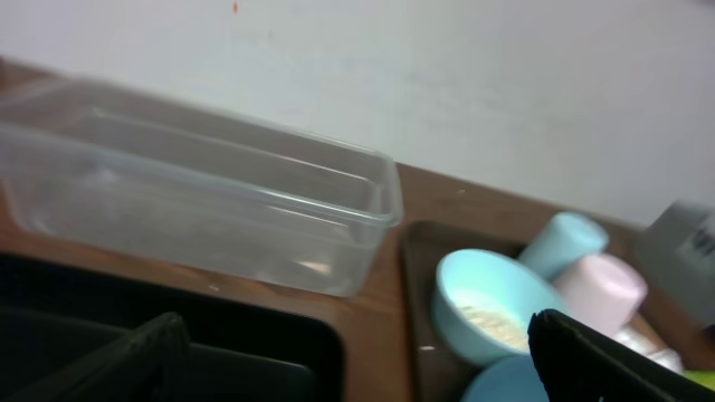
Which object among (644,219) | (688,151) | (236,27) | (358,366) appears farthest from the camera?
(644,219)

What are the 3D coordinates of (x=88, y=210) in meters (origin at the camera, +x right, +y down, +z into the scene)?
(-0.211, 0.007, 0.279)

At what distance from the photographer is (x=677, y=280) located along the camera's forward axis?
0.487 metres

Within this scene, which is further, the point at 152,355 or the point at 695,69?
the point at 695,69

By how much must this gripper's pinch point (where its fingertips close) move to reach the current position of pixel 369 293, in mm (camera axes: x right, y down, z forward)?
(9, 52, 246)

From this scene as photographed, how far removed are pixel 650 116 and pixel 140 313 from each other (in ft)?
2.405

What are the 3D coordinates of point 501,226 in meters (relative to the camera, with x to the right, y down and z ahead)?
(0.205, 0.035, 0.530)

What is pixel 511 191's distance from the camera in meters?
0.650

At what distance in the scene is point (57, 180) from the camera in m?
0.264

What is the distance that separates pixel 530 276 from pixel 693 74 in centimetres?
47.6

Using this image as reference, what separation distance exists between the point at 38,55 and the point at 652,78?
93.1 centimetres

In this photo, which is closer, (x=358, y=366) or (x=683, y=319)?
(x=358, y=366)

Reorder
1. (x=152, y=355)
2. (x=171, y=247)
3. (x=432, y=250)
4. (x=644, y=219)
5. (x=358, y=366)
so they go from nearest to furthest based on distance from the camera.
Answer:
1. (x=152, y=355)
2. (x=358, y=366)
3. (x=171, y=247)
4. (x=432, y=250)
5. (x=644, y=219)

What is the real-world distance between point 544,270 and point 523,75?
1.021ft

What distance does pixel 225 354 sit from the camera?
0.249 meters

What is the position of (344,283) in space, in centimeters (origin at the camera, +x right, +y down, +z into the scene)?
(-1.4, 7.1, 31.8)

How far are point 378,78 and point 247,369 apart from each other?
0.442m

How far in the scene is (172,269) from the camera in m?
0.302

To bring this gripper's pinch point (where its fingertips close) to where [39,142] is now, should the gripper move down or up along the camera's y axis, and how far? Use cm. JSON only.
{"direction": "up", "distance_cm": 7.4}

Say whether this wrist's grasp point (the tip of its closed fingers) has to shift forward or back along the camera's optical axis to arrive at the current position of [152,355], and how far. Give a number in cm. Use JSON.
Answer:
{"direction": "back", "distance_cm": 1.7}

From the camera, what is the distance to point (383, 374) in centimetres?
27.4

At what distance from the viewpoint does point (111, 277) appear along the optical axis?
23.1 cm

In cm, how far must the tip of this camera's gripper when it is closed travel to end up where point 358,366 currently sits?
20.0

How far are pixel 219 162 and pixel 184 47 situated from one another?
0.265 metres

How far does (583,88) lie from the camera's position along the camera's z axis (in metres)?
0.556

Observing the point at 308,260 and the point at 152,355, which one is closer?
the point at 152,355

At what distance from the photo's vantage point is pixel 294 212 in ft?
0.881
